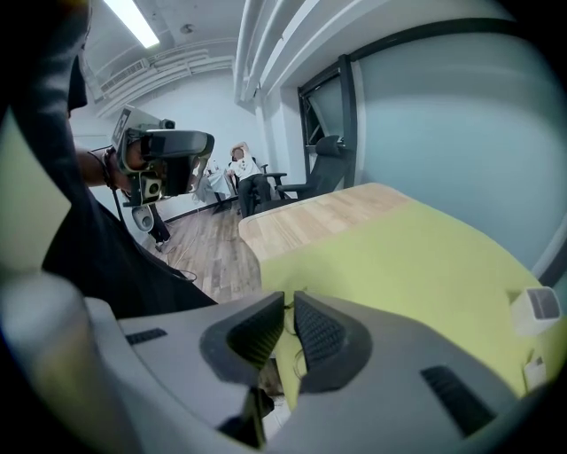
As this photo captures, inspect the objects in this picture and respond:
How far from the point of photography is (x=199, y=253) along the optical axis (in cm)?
147.0

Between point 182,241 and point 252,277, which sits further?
point 182,241

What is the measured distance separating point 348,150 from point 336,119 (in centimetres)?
72.8

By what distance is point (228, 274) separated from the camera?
118.3 cm

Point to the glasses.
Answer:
(298, 364)

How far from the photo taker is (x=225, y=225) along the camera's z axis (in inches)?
75.51

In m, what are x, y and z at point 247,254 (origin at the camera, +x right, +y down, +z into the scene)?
(-0.425, 0.311, 1.389)

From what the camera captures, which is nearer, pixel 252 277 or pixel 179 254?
pixel 252 277

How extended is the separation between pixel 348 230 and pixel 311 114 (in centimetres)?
190.0

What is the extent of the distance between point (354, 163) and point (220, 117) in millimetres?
2413

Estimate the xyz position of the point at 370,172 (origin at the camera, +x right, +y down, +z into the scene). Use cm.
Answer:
(75.2, -47.4, 104.2)

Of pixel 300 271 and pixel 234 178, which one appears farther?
pixel 234 178

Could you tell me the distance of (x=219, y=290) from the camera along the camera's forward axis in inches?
41.11

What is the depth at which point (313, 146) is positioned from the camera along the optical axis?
1664 millimetres

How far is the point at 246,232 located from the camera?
1.440 feet

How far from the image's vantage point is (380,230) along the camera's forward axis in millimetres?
351

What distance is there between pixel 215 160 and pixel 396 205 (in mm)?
2706

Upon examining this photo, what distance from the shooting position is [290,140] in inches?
65.54
